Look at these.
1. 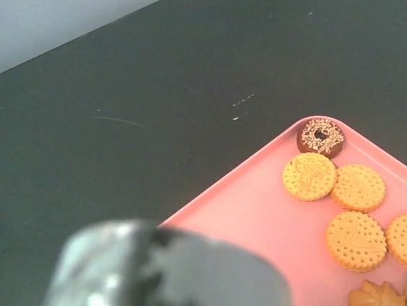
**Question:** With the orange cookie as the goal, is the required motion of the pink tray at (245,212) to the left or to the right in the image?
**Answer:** right

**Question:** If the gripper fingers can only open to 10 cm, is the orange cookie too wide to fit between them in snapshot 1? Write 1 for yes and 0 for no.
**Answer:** 0

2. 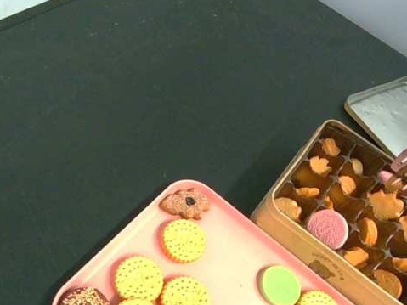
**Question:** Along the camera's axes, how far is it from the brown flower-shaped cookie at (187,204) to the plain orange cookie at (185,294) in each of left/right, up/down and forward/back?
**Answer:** left 0.4 cm, down 8.4 cm, back 5.2 cm

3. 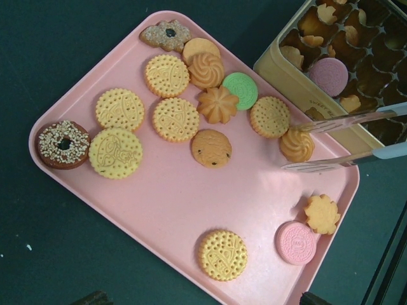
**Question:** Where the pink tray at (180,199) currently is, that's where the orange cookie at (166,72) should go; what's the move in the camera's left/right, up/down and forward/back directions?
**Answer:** right 1.5 cm, down 13.1 cm, back 1.5 cm

